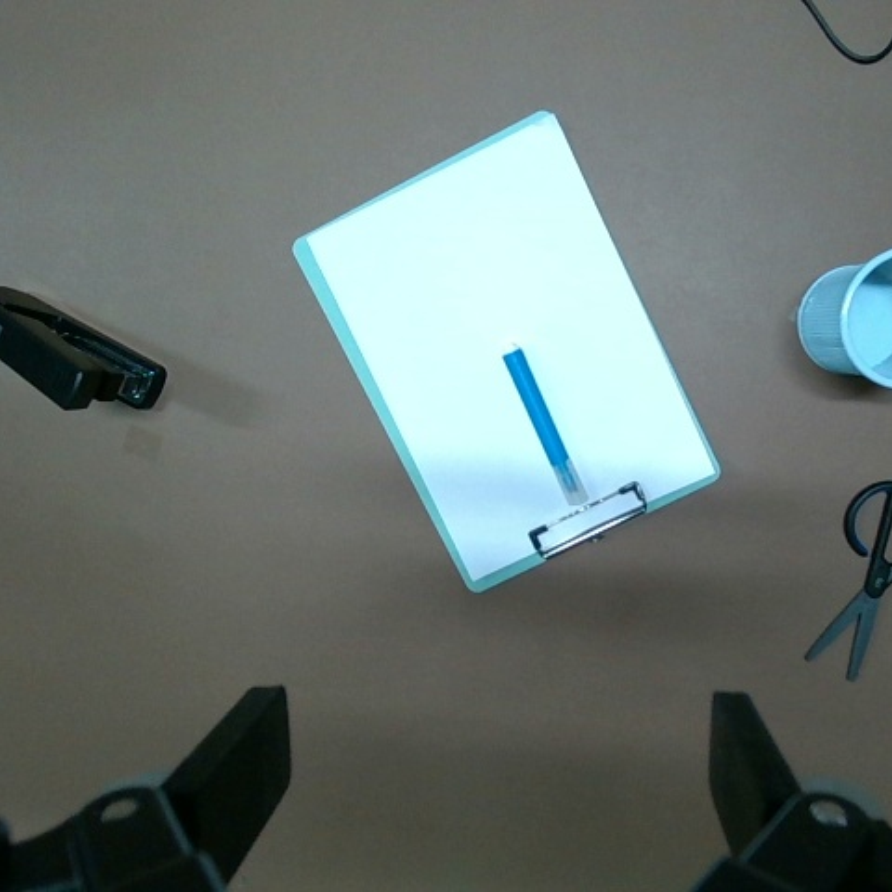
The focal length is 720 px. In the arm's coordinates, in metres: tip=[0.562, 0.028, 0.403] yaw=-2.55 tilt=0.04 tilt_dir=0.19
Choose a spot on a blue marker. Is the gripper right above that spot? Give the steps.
Blue marker: at (573, 487)
Spot straight below the gripper: (556, 474)
Gap right in the image ≈ 0.014 m
Gap up in the image ≈ -0.010 m
Image right, in the arm's axes = (cos(yaw), sin(yaw)) = (cos(-2.55), sin(-2.55)) = (-0.830, -0.558)
Image up, in the arm's axes = (-sin(yaw), cos(yaw)) = (0.558, -0.830)
Move = gap right * image right + gap up * image up = 0.014 * (-0.830, -0.558) + (-0.010) * (0.558, -0.830) = (-0.017, 0.000) m
New position = tip + move = (0.562, 0.028) + (-0.017, 0.000) = (0.545, 0.028) m
Length of the move = sqrt((-0.017)^2 + 0.000^2) = 0.017 m
Lined up (within 0.02 m)? 0.017 < 0.02, so yes
